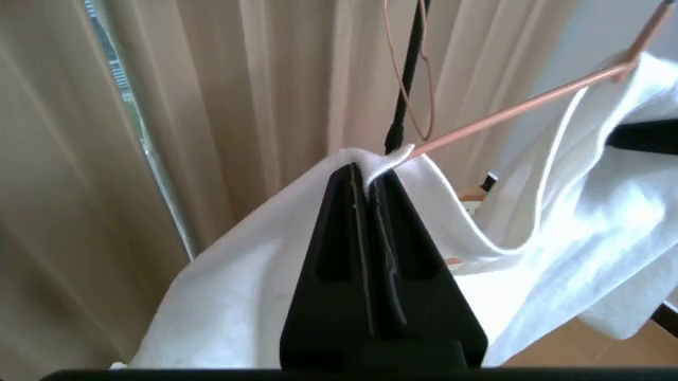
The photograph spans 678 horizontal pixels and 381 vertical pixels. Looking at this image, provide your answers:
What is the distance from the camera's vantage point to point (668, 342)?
1.270 m

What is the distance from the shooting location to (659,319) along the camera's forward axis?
1.319 meters
